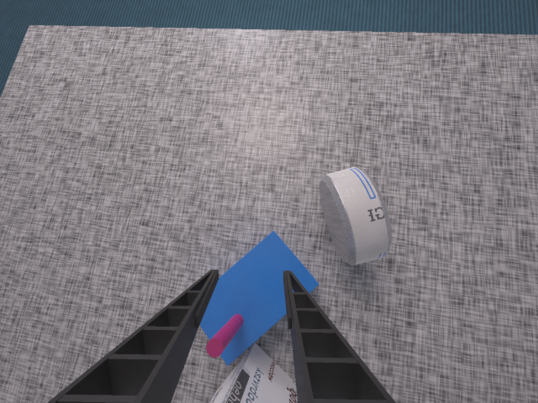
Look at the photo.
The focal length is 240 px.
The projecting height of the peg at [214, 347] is 0.060m.
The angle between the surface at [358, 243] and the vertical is 53 deg.
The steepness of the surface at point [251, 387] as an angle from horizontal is 90 deg.
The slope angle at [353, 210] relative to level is 0 deg.
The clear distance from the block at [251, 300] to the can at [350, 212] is 0.031m.
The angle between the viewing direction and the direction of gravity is 13 deg.
